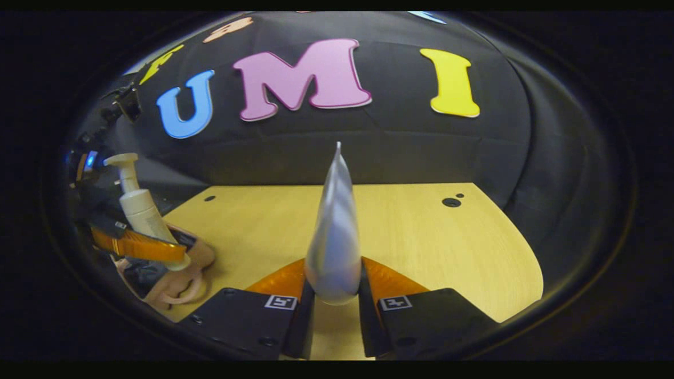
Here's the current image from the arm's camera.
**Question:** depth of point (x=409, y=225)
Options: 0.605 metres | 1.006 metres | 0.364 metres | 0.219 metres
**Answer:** 0.364 metres

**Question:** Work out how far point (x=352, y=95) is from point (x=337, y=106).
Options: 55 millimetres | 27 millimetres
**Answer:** 55 millimetres

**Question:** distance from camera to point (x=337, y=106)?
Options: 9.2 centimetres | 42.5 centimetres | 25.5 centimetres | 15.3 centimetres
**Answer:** 42.5 centimetres

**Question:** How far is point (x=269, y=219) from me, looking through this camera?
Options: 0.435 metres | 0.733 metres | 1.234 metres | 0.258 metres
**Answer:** 0.435 metres

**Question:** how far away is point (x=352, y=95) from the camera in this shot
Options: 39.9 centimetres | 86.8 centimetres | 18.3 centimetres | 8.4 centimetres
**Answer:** 39.9 centimetres

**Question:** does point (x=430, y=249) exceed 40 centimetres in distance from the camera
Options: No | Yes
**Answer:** No

